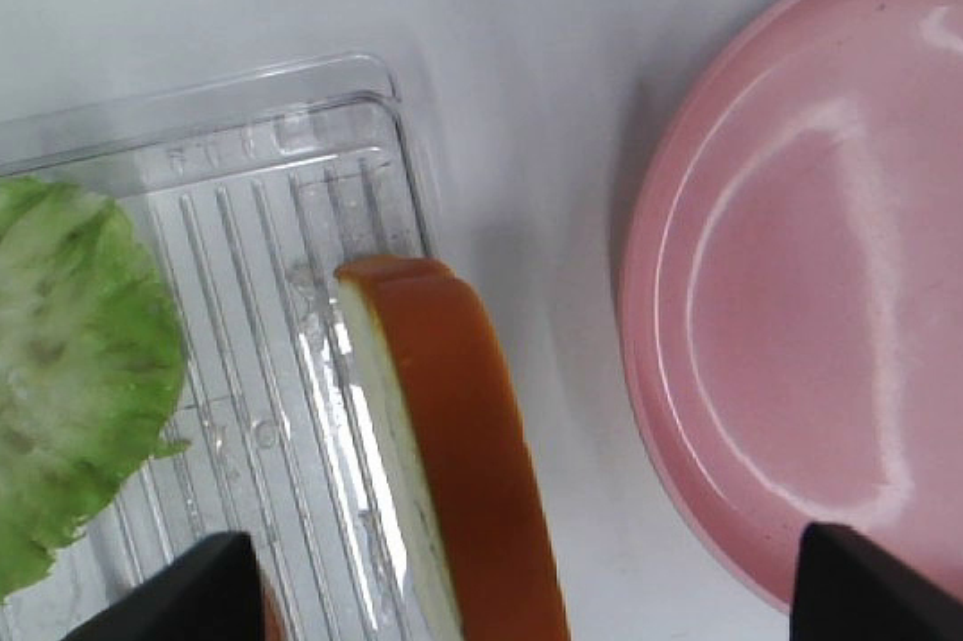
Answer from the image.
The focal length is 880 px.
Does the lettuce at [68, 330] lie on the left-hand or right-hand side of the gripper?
left
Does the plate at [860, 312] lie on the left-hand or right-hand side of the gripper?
right
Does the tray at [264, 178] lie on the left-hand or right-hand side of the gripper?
left
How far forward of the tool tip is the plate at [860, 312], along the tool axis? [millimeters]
166
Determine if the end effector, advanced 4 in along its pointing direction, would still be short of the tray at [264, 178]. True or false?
true
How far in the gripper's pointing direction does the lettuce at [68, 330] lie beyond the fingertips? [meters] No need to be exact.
0.14
